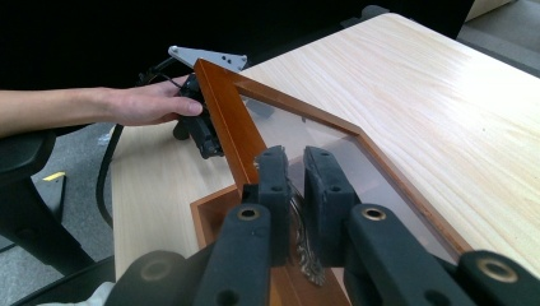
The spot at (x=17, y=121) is 118 millimeters above the table.
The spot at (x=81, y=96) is 119 millimeters above the table.
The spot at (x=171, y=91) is 96 millimeters above the table.
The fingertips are 200 millimeters off the table.
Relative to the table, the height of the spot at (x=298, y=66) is 0 millimeters.
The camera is 290 millimeters above the table.
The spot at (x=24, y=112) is 124 millimeters above the table.
